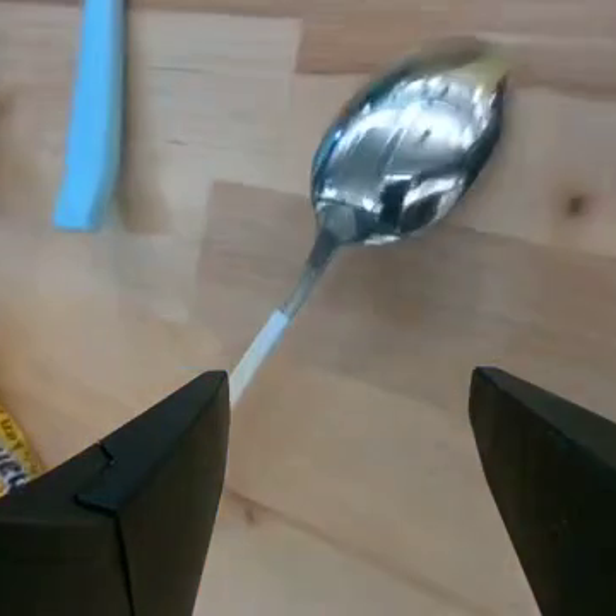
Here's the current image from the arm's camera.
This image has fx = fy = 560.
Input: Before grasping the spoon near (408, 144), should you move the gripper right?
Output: Yes
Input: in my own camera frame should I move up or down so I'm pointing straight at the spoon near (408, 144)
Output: Up
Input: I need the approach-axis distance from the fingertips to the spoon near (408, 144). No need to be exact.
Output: 33 mm
